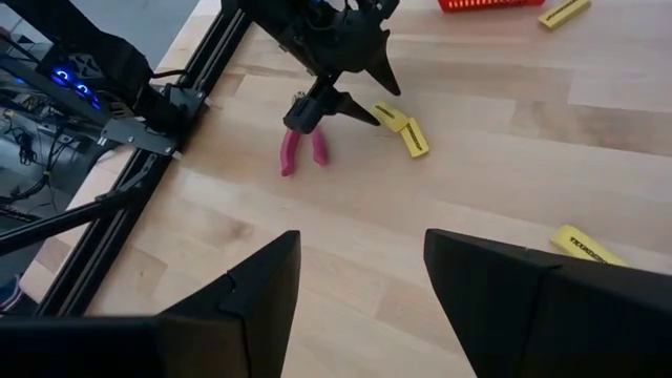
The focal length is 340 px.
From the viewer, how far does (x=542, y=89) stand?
384 mm

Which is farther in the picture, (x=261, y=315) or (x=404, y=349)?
(x=404, y=349)

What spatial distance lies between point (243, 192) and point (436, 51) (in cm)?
32.9

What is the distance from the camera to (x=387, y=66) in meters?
0.403

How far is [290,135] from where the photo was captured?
470 millimetres

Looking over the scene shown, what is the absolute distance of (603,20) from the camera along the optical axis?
391mm

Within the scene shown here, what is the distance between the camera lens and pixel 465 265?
0.082 metres

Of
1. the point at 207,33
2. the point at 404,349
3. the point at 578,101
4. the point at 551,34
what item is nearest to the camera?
the point at 404,349

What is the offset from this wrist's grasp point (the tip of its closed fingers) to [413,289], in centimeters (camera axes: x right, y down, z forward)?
(6.8, 8.5, 23.9)

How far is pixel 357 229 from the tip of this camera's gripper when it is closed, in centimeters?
28.9

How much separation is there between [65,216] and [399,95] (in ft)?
1.555

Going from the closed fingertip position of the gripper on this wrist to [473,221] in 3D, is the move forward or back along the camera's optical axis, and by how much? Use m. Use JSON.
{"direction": "forward", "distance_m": 0.245}

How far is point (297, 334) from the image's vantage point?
1.220 feet

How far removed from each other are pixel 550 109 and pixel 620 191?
4.29 inches

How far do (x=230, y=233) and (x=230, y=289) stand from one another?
414mm

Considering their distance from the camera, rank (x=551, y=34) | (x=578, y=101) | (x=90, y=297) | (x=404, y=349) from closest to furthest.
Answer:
(x=404, y=349), (x=578, y=101), (x=551, y=34), (x=90, y=297)

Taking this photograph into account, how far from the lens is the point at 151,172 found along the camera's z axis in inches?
21.41

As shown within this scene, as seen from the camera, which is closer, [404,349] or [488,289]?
[488,289]

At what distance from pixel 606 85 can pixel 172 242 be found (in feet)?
1.883

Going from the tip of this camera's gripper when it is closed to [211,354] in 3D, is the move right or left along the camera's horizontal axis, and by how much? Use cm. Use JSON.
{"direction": "left", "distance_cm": 2.8}

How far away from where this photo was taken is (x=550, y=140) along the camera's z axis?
0.358m

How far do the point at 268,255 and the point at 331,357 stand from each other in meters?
0.308

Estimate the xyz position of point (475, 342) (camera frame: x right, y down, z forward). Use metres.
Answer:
(0.032, 0.036, 0.079)

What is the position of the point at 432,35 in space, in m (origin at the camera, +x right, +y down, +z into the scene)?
(0.134, -0.213, 0.474)

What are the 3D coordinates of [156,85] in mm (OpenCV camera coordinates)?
(-338, -193, 639)

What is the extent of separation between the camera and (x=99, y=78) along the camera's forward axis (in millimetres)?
444

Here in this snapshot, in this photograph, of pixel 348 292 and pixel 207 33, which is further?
pixel 207 33
